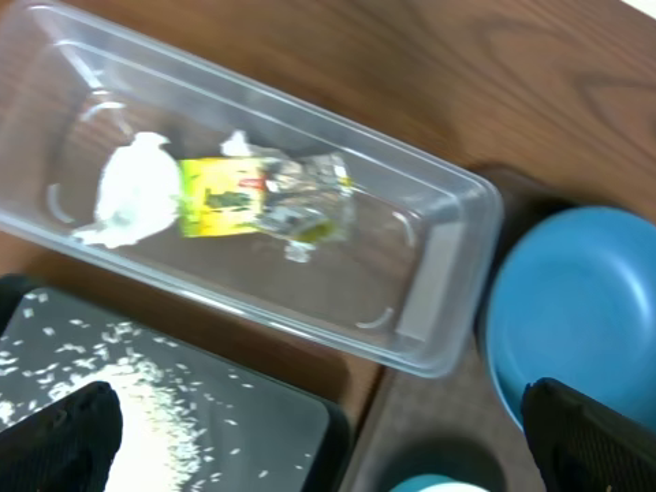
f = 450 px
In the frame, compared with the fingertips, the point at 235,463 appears lower.
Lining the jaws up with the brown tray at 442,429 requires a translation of 102mm right and 225mm down.
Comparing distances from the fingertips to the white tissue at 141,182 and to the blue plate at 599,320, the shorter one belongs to the white tissue.
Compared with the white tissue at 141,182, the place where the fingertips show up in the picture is lower.
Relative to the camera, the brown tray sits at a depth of 366mm.
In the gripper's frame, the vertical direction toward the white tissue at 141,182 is down.
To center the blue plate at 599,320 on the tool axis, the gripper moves 252mm right and 161mm down.
